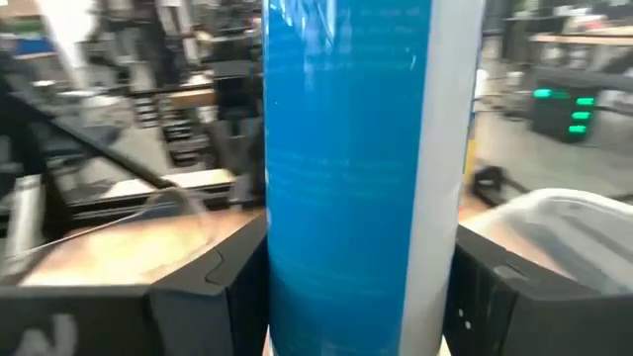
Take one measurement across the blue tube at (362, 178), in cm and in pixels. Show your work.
Real size ≈ 3.4 cm
Endpoints: (267, 178), (414, 178)
Size in pixels = 414 - 267 = 147 px
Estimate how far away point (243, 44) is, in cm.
41.0
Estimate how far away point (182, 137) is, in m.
0.39
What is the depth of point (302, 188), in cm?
7.1
